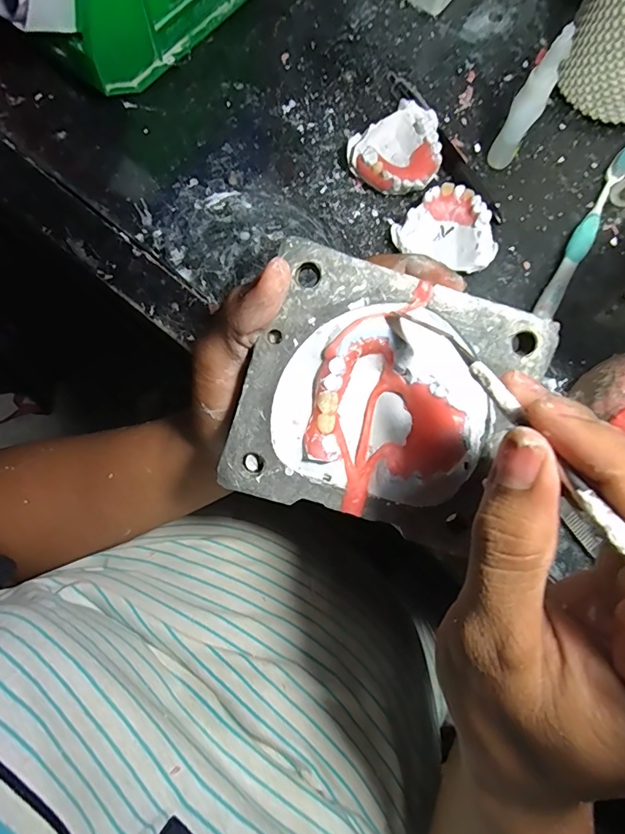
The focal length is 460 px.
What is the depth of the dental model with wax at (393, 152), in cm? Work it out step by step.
Edges: (403, 99), (403, 194)
Physical size ≈ 6.8 cm
Size in pixels = 194 − 99 = 95 px
Depth = focal length × physical size / size in pixels = 460 × 6.8 / 95 = 32.9 cm
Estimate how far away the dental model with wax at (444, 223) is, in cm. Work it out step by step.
Edges: (390, 230), (492, 230)
Physical size ≈ 6.9 cm
Size in pixels = 492 − 390 = 102 px
Depth = focal length × physical size / size in pixels = 460 × 6.9 / 102 = 31.1 cm
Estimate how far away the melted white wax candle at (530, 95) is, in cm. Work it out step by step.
Edges: (575, 30), (488, 165)
Physical size ≈ 10.6 cm
Size in pixels = √((575 − 488)² + (165 − 30)²) = 161 px
Depth = focal length × physical size / size in pixels = 460 × 10.6 / 161 = 30.3 cm
